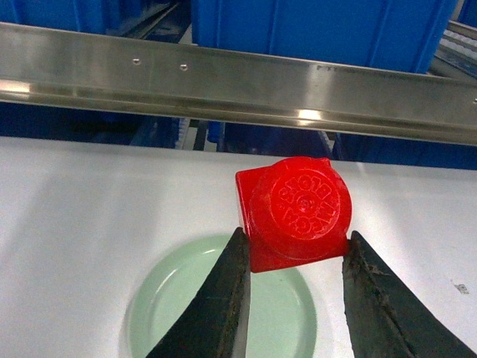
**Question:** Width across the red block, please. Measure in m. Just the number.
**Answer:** 0.032

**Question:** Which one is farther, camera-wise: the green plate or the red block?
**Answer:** green plate

